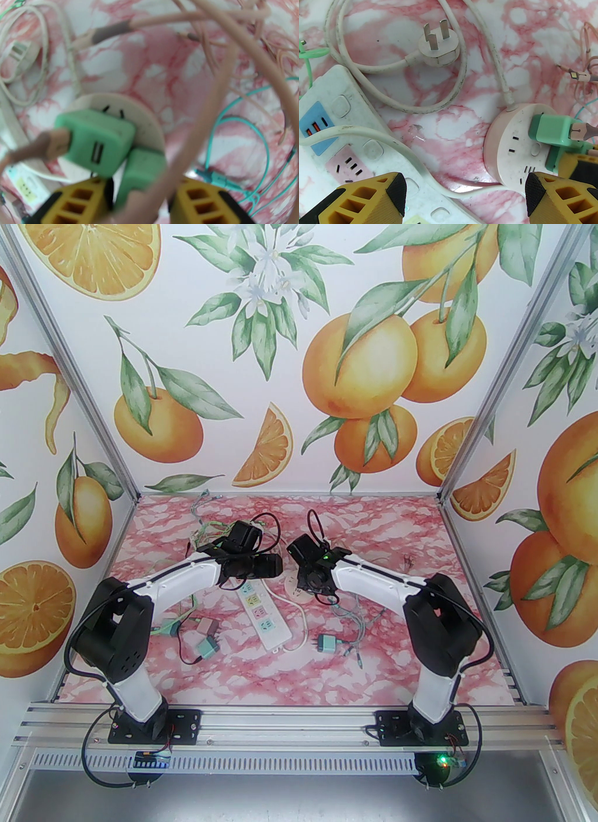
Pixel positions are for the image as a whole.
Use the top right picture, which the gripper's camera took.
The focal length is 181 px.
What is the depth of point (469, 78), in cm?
18.2
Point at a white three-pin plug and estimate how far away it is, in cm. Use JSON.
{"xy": [437, 48], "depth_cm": 14.3}
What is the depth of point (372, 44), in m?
0.149
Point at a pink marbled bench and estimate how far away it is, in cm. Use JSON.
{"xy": [485, 10], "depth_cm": 19.3}
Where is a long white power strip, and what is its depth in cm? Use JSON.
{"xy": [362, 112], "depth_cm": 11.8}
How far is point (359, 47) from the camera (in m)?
0.144
